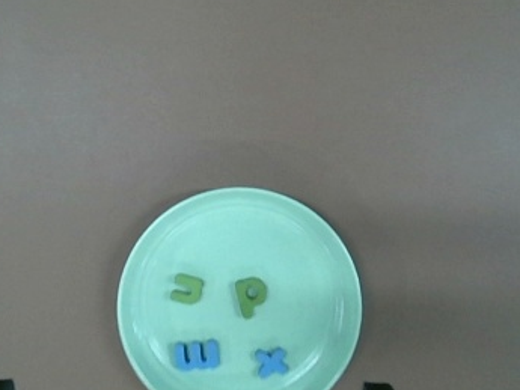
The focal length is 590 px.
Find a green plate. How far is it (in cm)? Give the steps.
Pixel: (238, 312)
Edges: (118, 308), (360, 308)
Span in the image = 360 - 118 = 242 px
Physical span: about 19.9 cm
Distance from the camera = focal length * physical span / span in the image = 590 * 19.9 / 242 = 48.5 cm
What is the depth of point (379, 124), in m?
0.500
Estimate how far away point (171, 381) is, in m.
0.497
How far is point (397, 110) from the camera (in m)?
0.499
